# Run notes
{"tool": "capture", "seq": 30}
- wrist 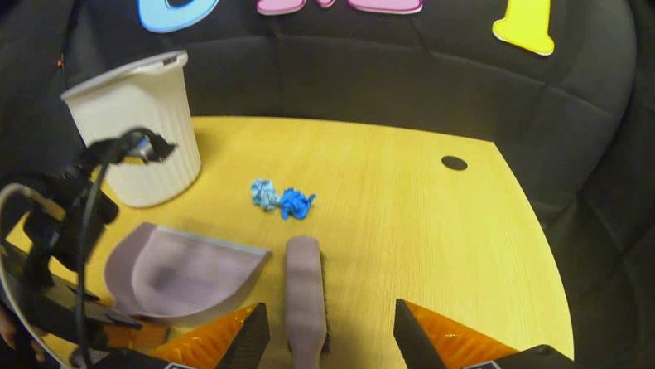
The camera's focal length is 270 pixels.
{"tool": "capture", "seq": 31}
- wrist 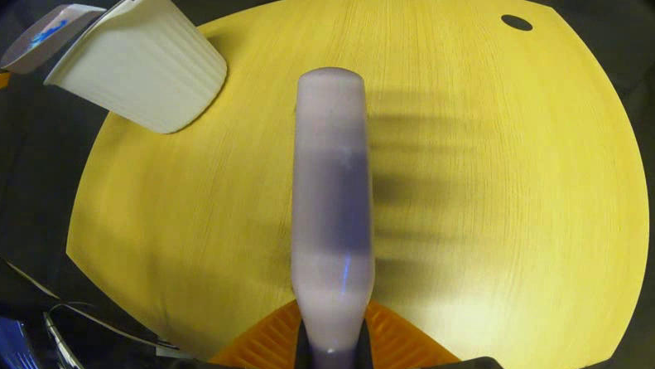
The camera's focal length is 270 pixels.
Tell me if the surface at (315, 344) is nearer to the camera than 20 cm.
Yes.
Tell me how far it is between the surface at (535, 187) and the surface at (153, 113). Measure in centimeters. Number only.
37
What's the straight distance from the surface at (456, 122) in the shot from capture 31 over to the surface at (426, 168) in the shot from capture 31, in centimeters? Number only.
5
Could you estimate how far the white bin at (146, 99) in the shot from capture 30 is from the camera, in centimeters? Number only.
27
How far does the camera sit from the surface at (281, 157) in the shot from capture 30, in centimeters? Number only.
47
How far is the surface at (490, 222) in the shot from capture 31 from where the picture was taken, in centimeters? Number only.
16
